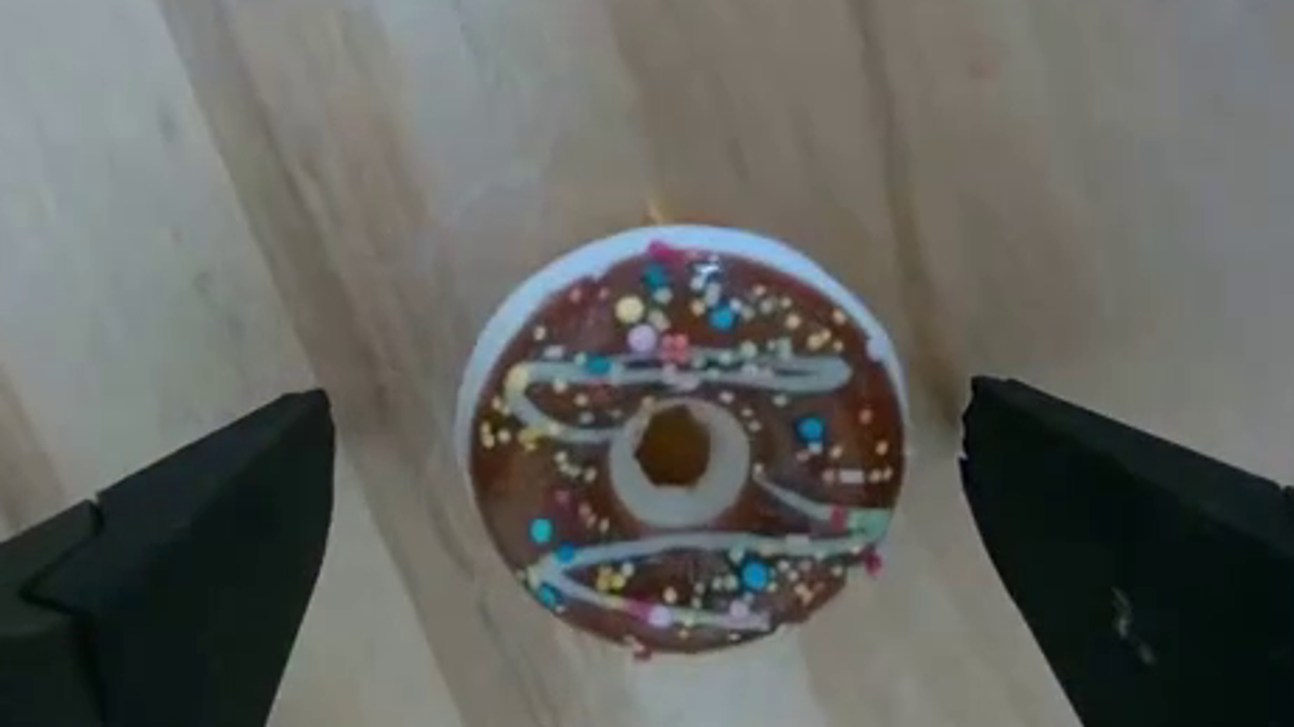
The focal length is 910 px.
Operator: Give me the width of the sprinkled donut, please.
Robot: 4.5cm
